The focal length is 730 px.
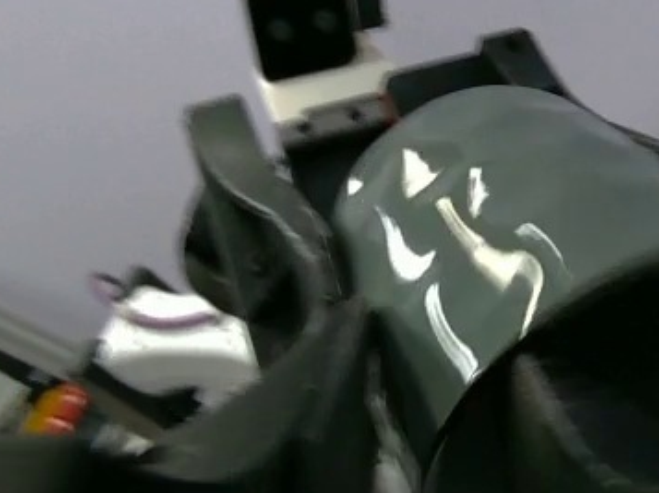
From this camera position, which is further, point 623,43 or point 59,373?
point 59,373

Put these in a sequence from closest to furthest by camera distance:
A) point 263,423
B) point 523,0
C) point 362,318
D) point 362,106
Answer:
point 263,423 → point 362,318 → point 362,106 → point 523,0

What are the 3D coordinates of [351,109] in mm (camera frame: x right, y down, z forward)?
(9, -51, 274)

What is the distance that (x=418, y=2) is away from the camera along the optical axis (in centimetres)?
70.8

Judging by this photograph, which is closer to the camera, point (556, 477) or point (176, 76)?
point (556, 477)

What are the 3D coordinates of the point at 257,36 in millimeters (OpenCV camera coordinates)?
(-27, -81, 284)

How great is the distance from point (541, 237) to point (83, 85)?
0.710 metres

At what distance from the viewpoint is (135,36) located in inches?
28.92

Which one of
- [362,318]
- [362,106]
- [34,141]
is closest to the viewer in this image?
[362,318]

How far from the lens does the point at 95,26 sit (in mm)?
734

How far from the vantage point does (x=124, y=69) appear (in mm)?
748

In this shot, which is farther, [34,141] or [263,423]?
[34,141]

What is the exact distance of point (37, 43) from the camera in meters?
0.742

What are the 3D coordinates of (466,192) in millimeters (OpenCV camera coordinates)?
(27, -10, 139)

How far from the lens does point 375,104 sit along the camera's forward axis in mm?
274

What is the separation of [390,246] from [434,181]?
1.6 cm

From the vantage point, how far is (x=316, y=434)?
0.288 feet

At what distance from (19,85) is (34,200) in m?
0.119

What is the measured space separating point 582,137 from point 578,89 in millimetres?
642

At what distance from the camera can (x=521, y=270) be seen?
4.71 inches

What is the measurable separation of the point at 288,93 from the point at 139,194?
1.766 ft

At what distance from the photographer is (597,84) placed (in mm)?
727

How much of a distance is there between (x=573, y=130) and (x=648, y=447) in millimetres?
83
